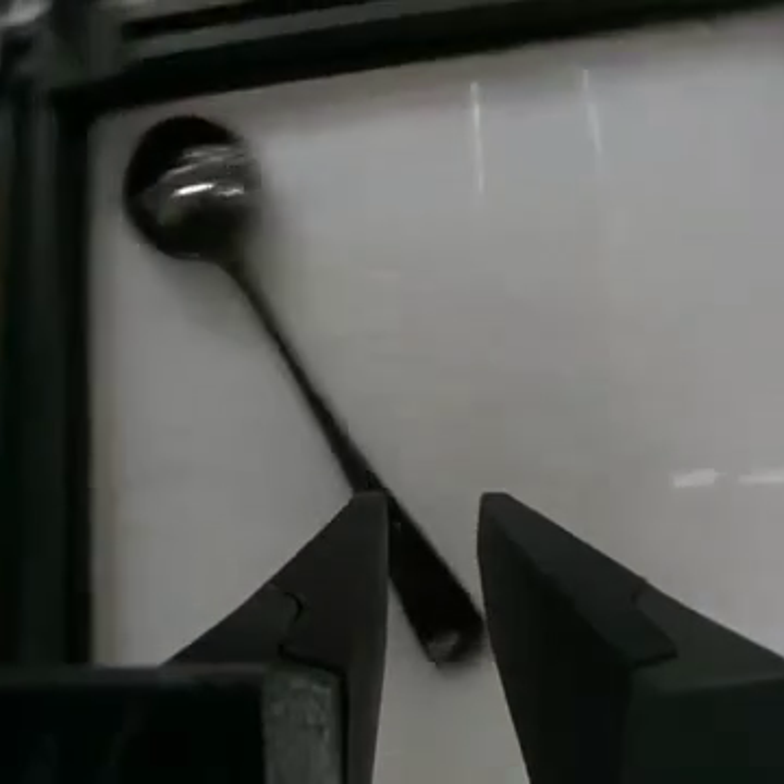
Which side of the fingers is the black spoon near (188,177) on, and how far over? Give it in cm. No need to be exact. Roughly 6cm left.
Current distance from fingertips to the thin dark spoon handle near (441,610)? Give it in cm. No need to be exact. About 7cm.
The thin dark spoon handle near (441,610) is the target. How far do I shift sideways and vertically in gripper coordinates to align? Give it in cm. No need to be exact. It's 1cm right and 5cm down in the gripper's frame.
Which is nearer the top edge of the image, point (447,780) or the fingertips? The fingertips are closer to the top edge than point (447,780).
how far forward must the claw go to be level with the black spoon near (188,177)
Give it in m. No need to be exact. Close to 0.11m.
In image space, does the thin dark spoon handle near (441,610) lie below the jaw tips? Yes.
